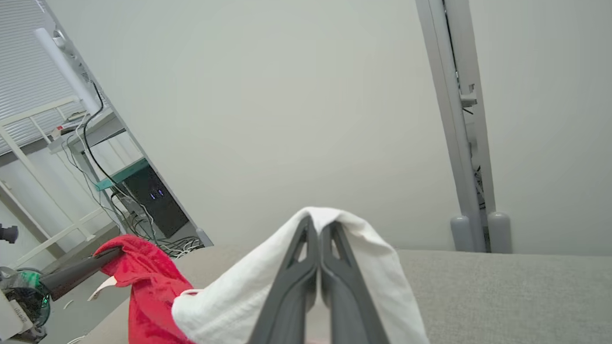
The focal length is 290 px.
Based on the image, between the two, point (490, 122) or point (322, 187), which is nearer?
point (490, 122)

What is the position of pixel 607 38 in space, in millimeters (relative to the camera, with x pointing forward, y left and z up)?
(357, -407, 181)

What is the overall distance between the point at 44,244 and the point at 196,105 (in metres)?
2.154

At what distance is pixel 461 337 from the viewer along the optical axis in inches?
9.95

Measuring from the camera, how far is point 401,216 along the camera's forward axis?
0.664m

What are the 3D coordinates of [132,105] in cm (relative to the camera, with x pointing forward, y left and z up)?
(94.1, 56.4, 21.7)

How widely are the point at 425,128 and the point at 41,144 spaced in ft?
8.612

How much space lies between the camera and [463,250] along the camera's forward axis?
1.979 feet

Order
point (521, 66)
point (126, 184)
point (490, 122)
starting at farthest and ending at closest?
point (126, 184) → point (490, 122) → point (521, 66)

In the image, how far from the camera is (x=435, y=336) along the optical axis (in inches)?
10.29

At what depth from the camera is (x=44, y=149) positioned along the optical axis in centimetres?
206.1

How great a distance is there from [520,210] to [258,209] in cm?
68.1

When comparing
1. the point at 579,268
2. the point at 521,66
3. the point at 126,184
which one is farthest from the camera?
the point at 126,184

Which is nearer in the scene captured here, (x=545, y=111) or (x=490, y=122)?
(x=545, y=111)

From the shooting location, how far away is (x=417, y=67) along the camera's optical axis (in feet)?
1.619

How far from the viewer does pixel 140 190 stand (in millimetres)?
1604

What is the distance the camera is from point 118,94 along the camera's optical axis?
94.8cm

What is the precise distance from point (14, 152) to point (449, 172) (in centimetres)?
265.4

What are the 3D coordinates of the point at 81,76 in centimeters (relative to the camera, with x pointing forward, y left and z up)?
(111.4, 87.2, 37.1)

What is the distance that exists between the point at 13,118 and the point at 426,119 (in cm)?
260.6

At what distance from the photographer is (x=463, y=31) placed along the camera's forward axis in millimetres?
441

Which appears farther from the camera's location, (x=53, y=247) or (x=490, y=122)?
(x=53, y=247)

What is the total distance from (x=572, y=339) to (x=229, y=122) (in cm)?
74.8
